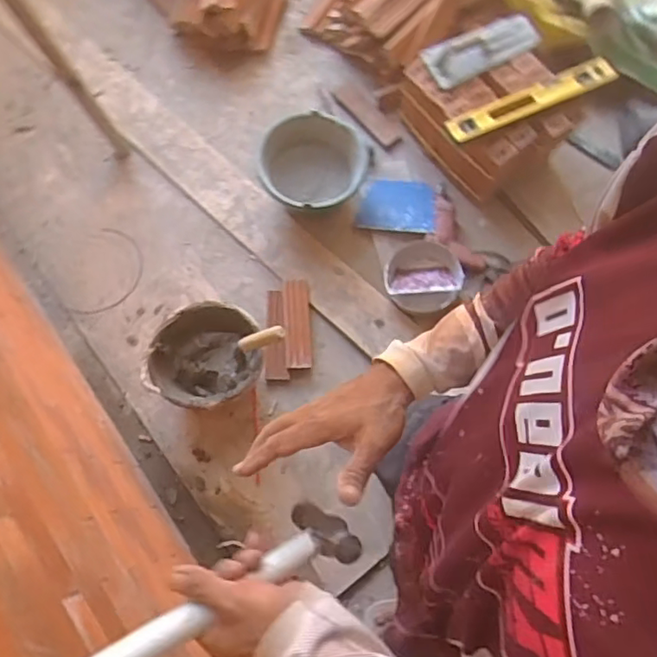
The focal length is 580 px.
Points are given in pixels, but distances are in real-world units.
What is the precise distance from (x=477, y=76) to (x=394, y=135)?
284 millimetres

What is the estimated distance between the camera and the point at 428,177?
1.675 m

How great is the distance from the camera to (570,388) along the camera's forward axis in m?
0.290

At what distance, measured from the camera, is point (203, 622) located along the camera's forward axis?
45.1 cm

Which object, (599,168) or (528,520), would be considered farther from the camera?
(599,168)

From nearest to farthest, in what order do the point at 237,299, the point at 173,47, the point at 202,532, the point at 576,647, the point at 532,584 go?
the point at 576,647 < the point at 532,584 < the point at 202,532 < the point at 237,299 < the point at 173,47

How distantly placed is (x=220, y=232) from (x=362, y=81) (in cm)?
61.6

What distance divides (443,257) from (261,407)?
1.991ft

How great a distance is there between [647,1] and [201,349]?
150.7 centimetres

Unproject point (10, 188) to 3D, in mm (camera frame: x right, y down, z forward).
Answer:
(-903, -399, 1662)

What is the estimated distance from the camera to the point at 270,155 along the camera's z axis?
1.460m

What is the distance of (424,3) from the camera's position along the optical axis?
5.154 ft

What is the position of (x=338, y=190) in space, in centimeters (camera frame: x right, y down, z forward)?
(2.6, -36.1, 153.3)

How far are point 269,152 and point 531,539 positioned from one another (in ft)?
4.304

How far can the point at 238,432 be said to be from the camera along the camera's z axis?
1.433 meters

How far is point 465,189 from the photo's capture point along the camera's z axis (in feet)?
5.215

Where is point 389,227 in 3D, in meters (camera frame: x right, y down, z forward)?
(0.162, -0.267, 1.553)

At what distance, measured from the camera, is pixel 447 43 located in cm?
141.8

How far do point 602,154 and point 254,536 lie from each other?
1381 millimetres

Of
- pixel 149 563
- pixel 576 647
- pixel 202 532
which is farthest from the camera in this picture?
pixel 202 532

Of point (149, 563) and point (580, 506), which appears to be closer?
point (580, 506)

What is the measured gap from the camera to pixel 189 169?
5.341ft
